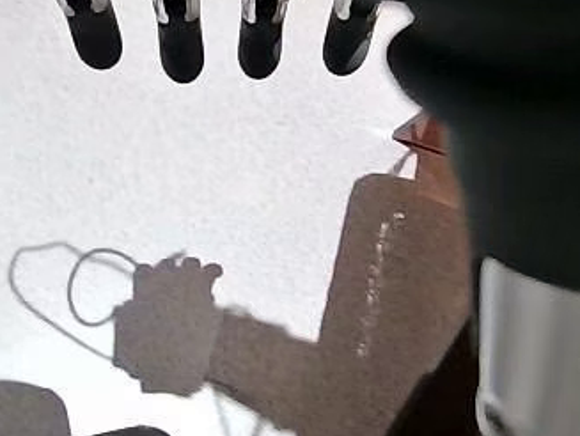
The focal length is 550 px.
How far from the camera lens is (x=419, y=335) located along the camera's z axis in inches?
22.49

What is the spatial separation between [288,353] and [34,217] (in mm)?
273

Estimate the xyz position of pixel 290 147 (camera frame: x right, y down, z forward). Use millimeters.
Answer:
(-2, -74, 595)

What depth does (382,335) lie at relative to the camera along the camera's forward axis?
1.839ft

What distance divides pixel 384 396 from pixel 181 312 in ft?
0.673

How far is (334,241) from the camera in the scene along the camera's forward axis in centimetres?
57.6

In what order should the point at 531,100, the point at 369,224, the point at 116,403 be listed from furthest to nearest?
the point at 369,224 > the point at 116,403 > the point at 531,100

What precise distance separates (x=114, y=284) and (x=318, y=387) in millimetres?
214

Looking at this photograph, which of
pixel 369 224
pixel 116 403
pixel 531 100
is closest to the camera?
pixel 531 100

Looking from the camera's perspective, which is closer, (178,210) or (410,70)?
(410,70)

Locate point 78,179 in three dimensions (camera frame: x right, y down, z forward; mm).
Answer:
(-206, -38, 517)

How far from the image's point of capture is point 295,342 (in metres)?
0.535

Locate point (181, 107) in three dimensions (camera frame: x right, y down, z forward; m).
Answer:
(-0.114, -0.117, 0.574)

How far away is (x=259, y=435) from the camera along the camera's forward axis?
1.657 ft

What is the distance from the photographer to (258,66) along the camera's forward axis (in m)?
0.205

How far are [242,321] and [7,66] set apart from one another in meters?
0.351

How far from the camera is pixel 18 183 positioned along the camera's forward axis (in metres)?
0.498

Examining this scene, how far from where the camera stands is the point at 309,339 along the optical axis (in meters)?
0.540

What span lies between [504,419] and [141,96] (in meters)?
0.533

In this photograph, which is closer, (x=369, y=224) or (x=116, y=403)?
(x=116, y=403)

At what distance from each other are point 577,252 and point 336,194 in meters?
0.526

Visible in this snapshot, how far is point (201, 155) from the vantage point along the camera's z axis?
56.4 centimetres
